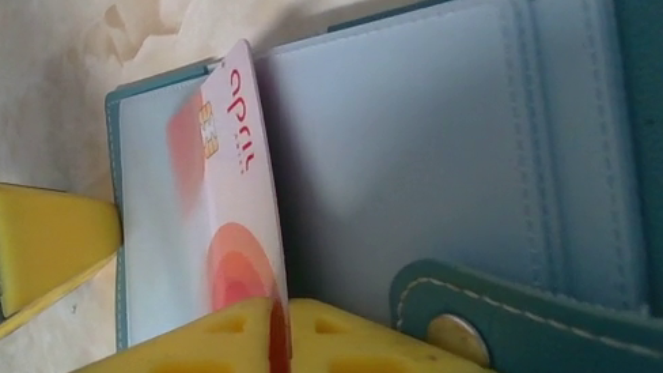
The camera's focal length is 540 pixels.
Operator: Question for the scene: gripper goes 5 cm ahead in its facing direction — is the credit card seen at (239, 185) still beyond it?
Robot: Nope.
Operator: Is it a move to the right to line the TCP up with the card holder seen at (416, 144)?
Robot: Yep.
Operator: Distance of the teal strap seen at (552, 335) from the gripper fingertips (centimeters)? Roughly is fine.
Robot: About 5 cm.
